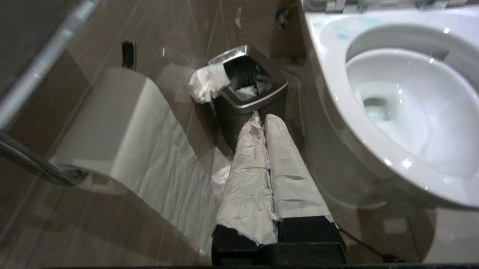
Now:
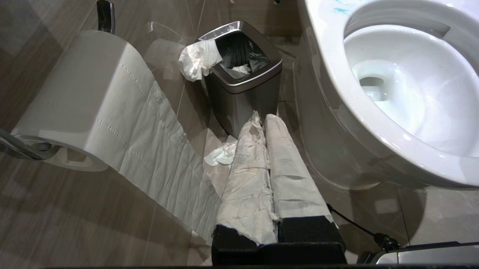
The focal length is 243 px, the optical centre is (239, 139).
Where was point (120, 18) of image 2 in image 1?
[138, 50]
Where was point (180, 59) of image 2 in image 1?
[190, 83]
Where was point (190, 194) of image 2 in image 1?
[199, 214]
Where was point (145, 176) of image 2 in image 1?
[159, 198]
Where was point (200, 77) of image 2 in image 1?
[208, 99]
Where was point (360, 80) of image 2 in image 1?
[364, 101]
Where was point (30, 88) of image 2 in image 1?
[60, 118]
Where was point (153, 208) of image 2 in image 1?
[163, 227]
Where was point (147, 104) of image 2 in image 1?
[163, 131]
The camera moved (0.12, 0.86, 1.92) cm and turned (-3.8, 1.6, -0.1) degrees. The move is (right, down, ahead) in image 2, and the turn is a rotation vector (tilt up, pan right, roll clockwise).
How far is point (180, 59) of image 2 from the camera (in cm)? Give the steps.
In image 1: (190, 83)
Lens distortion: small
Without the rotation = (190, 83) rotated by (3.8, -1.6, 0.1) degrees = (182, 65)
Disparity in y = 65 − 59 = 6 px, too small to triangulate
Estimated depth ≈ 58.0 cm
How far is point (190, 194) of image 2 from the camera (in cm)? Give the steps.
In image 1: (199, 214)
Lens distortion: small
Without the rotation = (199, 214) rotated by (3.8, -1.6, 0.1) degrees = (193, 197)
Disparity in x = 193 − 190 = 3 px, too small to triangulate
Estimated depth ≈ 38.3 cm
